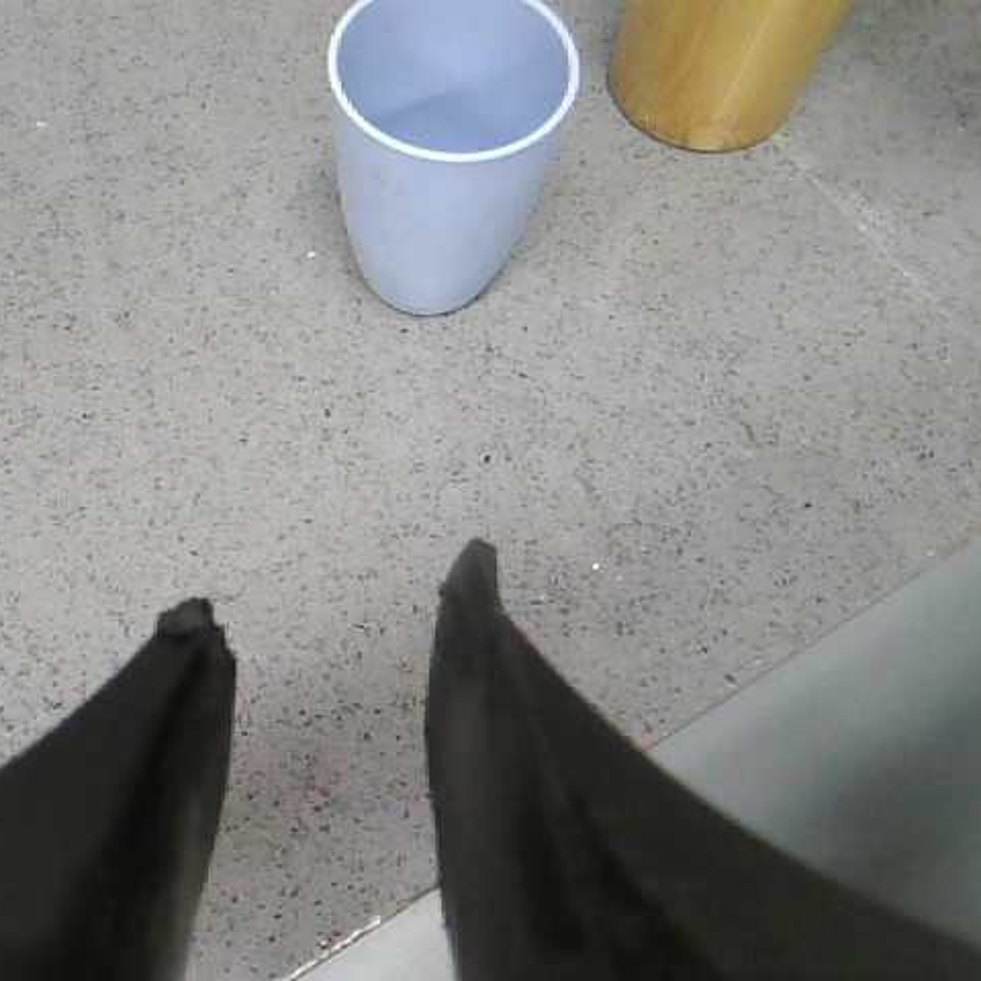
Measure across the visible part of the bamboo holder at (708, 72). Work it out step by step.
Real size ≈ 8.0 cm
Edges: (610, 75), (810, 75)
Size in the image = 810 − 610 = 200 px
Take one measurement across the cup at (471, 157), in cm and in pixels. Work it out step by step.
Real size ≈ 6.7 cm
Edges: (338, 157), (552, 157)
Size in the image = 552 − 338 = 214 px
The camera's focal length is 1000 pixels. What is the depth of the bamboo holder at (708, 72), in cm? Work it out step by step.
Distance = focal length × real size ÷ size in the image = 1000 × 8.0 ÷ 200 = 40.0 cm
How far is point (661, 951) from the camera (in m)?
0.061
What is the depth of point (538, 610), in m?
0.345
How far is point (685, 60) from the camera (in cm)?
40.1
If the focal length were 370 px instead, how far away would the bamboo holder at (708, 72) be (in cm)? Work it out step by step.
Distance = focal length × real size ÷ size in the image = 370 × 8.0 ÷ 200 = 14.8 cm
